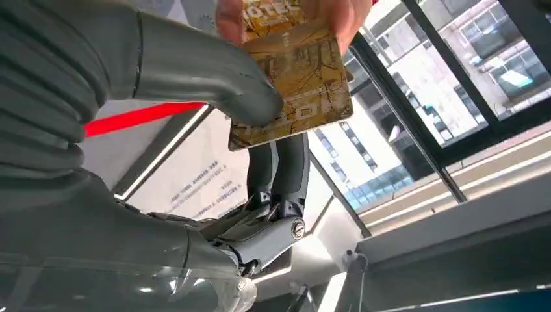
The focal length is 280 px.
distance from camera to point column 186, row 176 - 3.49 metres
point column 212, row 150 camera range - 3.26 metres
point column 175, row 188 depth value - 3.60 metres
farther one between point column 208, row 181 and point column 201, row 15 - Point column 208, row 181
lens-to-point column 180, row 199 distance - 3.62 metres
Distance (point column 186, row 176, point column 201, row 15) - 2.51 metres
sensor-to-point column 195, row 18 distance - 1.28 metres
